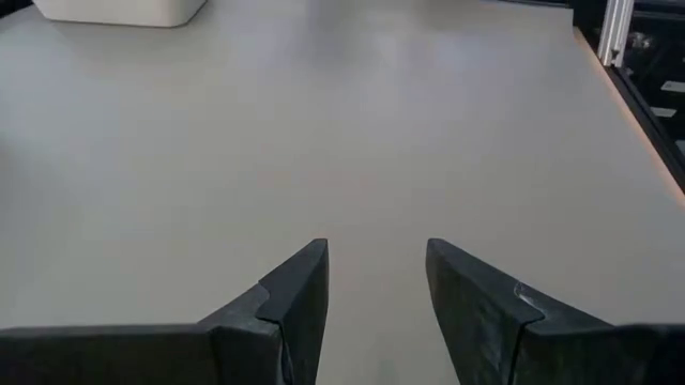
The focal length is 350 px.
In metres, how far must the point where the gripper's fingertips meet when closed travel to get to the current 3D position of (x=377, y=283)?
0.103

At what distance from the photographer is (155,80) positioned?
1.120ft

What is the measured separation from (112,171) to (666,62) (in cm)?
67.3

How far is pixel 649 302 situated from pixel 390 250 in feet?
0.511

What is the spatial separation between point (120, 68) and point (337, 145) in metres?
0.253

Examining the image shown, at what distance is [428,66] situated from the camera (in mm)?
377

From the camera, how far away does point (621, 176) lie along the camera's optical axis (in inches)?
10.77

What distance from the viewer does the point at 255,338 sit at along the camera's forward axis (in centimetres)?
4.7

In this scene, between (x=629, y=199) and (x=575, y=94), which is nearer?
(x=629, y=199)

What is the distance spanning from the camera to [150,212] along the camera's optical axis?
0.235 metres

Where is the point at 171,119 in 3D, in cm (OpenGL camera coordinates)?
(-15.2, 6.7, -30.1)

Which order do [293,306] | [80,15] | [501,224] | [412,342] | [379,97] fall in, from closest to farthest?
[293,306] < [412,342] < [501,224] < [379,97] < [80,15]

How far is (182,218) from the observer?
23.2cm

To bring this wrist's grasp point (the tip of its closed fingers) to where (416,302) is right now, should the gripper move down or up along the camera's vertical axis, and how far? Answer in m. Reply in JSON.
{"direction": "down", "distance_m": 0.042}

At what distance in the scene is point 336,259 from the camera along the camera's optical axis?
0.216 metres

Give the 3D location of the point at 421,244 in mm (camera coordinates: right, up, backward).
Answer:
(49, -32, -225)

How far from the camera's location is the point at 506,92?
34.8 centimetres

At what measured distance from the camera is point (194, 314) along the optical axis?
190mm

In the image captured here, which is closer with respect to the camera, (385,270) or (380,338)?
(380,338)

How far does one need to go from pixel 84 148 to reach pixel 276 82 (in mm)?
174

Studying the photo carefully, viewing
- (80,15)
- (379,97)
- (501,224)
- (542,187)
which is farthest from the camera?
(80,15)

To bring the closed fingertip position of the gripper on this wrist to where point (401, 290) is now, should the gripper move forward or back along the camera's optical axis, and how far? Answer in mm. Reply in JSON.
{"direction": "forward", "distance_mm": 94}

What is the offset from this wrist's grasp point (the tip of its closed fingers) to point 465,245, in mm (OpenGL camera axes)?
(68, -13, -116)

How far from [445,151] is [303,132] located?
120 millimetres

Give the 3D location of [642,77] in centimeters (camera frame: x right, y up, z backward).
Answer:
(43.0, 17.1, -49.6)

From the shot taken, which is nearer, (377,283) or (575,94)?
(377,283)

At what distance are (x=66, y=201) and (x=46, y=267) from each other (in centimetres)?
5.4
